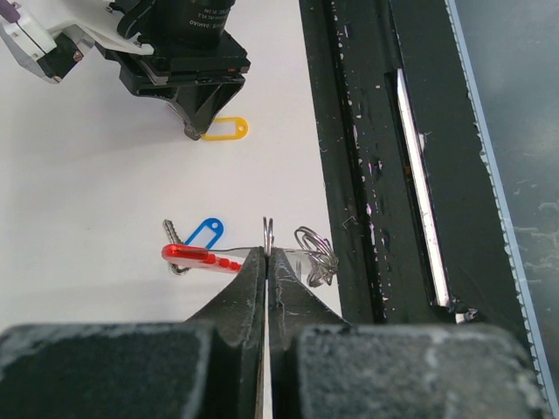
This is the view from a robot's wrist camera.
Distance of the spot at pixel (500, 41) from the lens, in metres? Around 0.387 metres
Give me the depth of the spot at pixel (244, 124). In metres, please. Around 0.379 metres
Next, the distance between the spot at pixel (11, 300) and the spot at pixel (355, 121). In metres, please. Around 0.371 metres
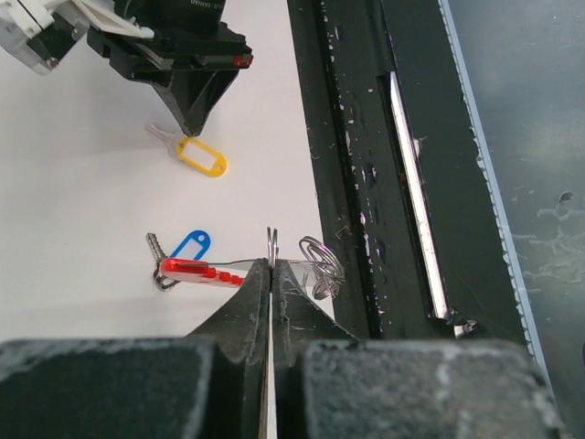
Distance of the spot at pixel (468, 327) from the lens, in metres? Around 0.329 metres
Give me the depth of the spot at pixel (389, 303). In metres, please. Around 0.338 metres
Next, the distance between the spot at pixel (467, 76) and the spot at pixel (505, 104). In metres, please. Around 0.044 metres
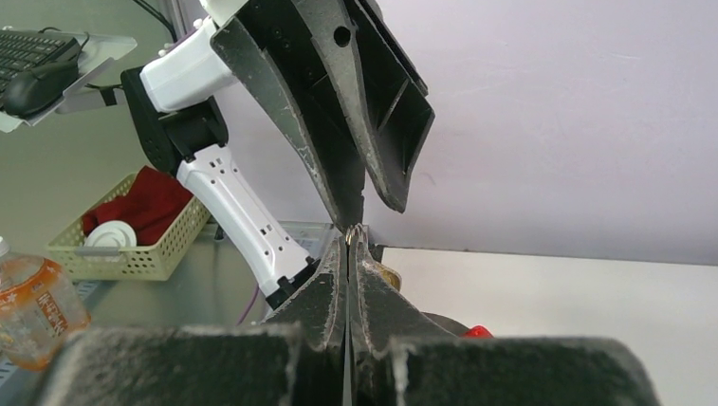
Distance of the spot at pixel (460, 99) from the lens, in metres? Around 0.677 metres
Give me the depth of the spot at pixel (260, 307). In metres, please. Around 0.662 metres
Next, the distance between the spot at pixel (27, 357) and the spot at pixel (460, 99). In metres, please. Around 0.742 metres
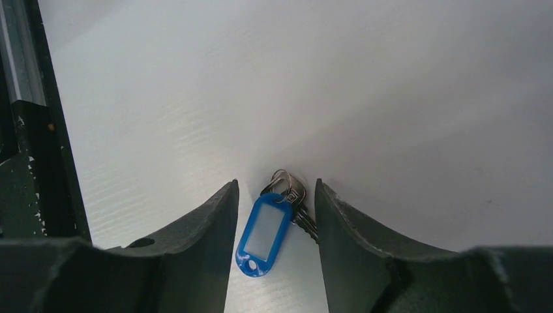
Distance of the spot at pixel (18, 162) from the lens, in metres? Around 0.213 metres
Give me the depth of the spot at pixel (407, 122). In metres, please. Around 0.146 metres
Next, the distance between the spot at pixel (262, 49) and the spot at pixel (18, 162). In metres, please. Around 0.207 metres
